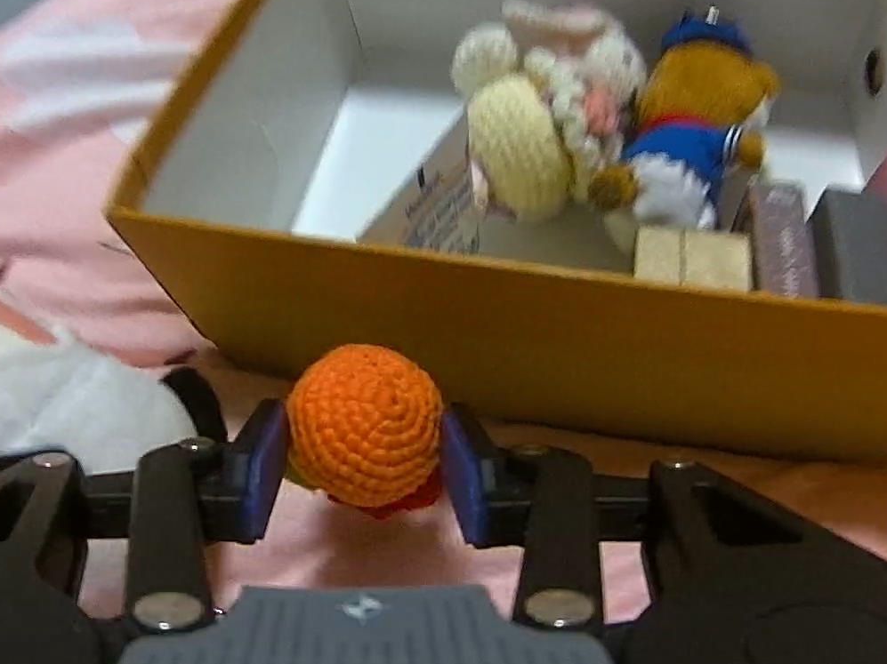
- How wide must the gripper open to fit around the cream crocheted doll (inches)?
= 2.5
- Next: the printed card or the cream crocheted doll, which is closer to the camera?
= printed card
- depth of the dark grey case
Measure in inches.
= 6.9
